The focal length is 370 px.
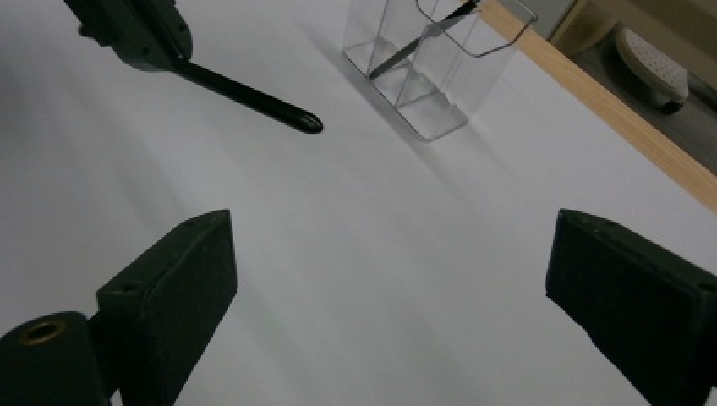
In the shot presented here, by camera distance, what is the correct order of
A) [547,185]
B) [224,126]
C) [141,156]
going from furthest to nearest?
[547,185]
[224,126]
[141,156]

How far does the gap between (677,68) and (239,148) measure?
6.431 ft

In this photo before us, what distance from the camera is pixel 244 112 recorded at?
0.280 m

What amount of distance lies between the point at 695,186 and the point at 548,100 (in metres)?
0.180

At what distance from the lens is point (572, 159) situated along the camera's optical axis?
33.1cm

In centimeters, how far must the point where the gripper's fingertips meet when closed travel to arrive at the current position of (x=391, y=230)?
14.2

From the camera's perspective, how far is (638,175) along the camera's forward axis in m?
0.340

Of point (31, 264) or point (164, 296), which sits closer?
point (164, 296)

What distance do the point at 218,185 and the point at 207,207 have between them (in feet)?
0.059

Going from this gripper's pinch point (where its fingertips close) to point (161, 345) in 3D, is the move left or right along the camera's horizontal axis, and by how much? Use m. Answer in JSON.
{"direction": "left", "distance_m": 0.043}

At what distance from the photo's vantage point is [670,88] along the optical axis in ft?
4.724

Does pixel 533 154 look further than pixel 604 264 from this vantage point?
Yes

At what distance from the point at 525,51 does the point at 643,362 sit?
45.8 centimetres

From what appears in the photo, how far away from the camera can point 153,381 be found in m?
0.061

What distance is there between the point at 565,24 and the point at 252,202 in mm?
1456

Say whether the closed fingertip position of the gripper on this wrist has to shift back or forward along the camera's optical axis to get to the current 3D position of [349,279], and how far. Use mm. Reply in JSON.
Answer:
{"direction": "forward", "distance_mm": 117}

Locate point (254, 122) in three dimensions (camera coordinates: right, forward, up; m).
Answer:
(-0.077, 0.277, 0.061)

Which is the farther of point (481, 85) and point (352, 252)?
point (481, 85)

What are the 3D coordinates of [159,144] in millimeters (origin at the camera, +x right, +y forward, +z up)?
(-135, 250, 40)

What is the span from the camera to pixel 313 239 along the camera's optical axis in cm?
23.8

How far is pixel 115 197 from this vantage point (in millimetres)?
225

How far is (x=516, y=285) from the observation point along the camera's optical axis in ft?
0.828

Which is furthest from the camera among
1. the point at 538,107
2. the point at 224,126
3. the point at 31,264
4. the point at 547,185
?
the point at 538,107

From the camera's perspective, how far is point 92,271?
0.200 m

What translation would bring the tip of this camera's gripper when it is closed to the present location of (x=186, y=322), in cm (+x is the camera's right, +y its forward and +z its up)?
(-4.2, -4.1, -1.5)

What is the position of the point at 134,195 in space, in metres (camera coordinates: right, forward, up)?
(-0.139, 0.228, 0.005)

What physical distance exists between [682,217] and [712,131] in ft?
5.603
